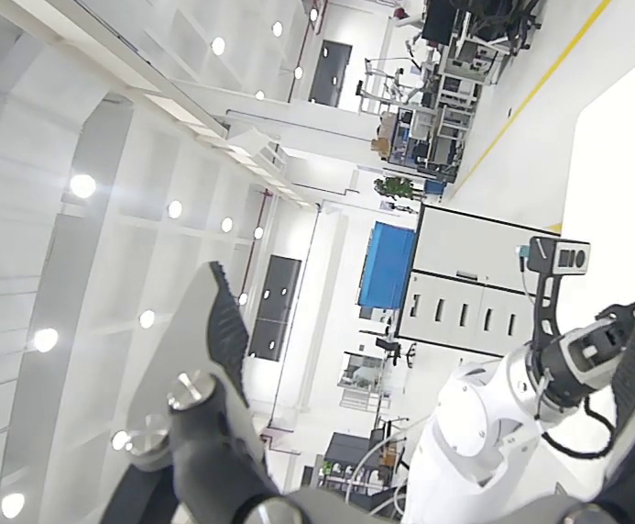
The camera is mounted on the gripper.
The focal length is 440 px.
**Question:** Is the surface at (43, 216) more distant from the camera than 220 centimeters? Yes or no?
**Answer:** yes

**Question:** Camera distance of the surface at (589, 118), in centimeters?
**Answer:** 66.1 centimeters

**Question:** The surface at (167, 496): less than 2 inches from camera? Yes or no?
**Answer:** no

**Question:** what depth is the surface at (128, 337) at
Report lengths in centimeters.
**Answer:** 485.5 centimeters

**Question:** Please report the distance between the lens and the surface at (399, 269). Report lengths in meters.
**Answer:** 2.536 meters

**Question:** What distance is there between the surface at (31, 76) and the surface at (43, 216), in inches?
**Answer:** 38.9 inches

